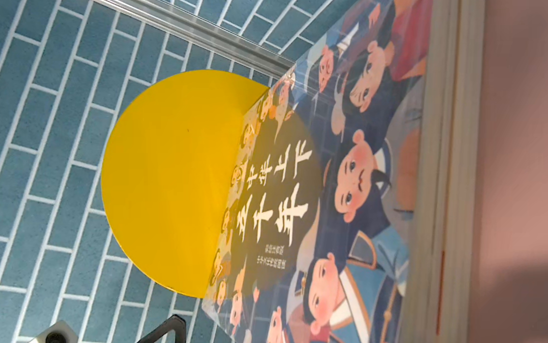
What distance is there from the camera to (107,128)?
58.2 cm

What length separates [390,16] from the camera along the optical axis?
0.453 feet

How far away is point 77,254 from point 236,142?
0.378m

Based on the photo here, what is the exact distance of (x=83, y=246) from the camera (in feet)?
1.816

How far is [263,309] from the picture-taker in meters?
0.183

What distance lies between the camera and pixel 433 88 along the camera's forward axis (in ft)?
0.356

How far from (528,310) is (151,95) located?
29.9 centimetres

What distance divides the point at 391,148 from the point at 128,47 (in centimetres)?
60.0

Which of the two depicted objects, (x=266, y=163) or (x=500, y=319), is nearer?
(x=500, y=319)

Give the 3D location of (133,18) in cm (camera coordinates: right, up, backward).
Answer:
(-24.2, 24.8, -61.4)

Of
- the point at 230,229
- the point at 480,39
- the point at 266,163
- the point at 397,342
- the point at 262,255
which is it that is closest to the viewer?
the point at 397,342

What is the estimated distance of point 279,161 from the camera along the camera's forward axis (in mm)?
212

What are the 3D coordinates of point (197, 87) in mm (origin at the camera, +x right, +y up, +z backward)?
(-71, 72, -325)

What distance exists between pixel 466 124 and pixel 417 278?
2.07 inches

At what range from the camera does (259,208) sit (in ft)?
0.748

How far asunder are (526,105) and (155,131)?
0.275 metres

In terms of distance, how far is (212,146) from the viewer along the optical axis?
32.2 cm

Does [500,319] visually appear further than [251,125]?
No

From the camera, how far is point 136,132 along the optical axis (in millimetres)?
301

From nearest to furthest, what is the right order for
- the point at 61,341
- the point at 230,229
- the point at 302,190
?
1. the point at 302,190
2. the point at 230,229
3. the point at 61,341

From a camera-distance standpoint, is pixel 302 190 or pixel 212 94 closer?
pixel 302 190

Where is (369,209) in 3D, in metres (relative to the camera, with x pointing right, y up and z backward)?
(0.035, -0.013, -0.120)

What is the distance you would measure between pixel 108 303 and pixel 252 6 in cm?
50.3
